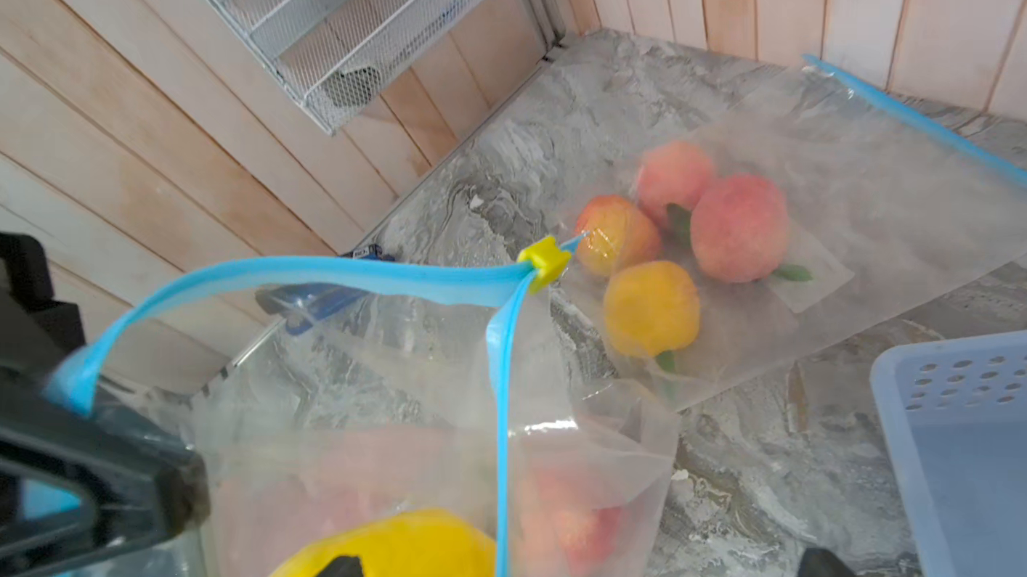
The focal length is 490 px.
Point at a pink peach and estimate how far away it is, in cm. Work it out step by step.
Location: (739, 229)
Opposite edges: (740, 175), (740, 282)
Span in pixels = 282 - 175 = 107 px
Real span ≈ 7.9 cm
Distance = focal length × real span / span in pixels = 490 × 7.9 / 107 = 36.2 cm
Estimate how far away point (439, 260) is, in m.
0.573
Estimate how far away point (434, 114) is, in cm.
71.3
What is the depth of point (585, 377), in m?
0.420
